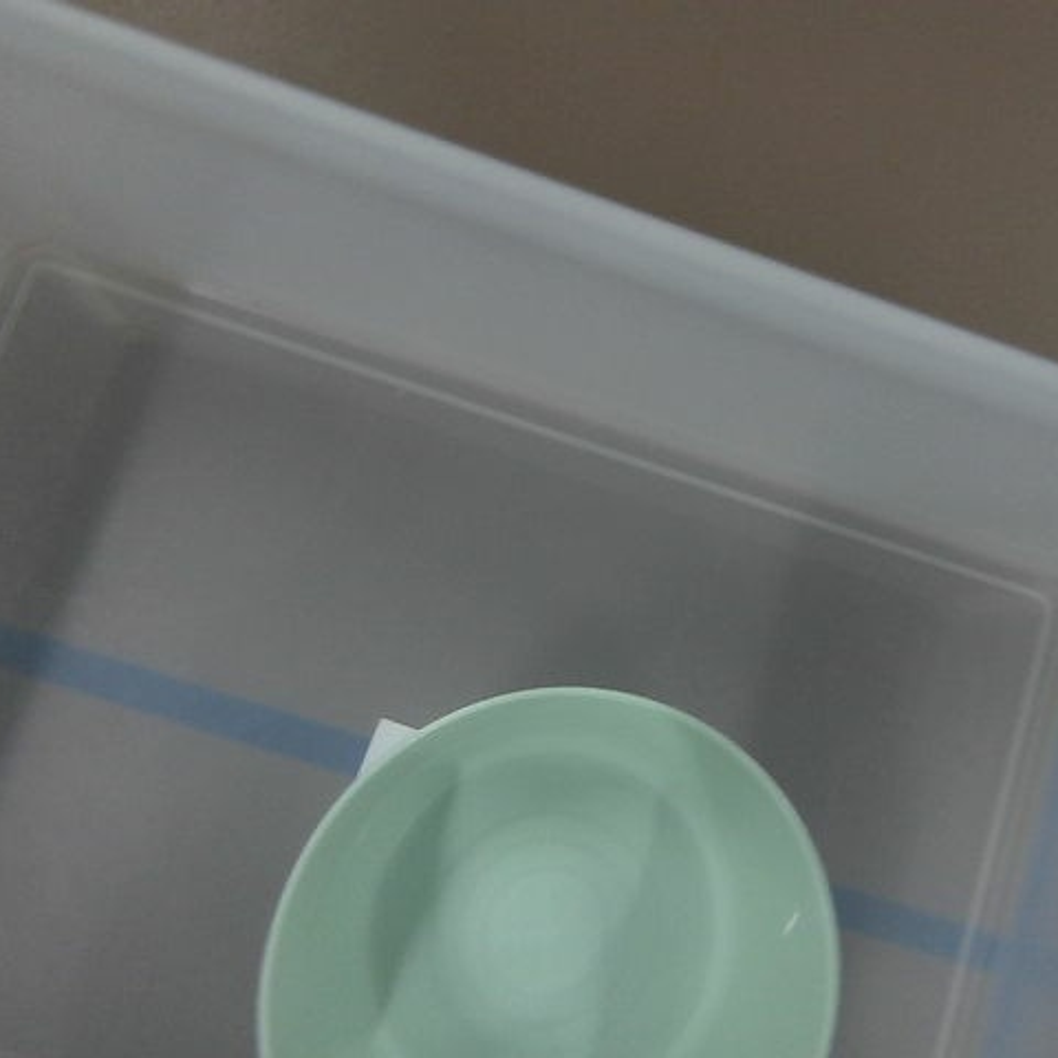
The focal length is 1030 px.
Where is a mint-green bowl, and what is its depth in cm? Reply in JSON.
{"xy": [569, 876], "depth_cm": 25.9}
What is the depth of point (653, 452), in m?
0.28
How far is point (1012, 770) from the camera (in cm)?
28.0
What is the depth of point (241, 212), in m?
0.22
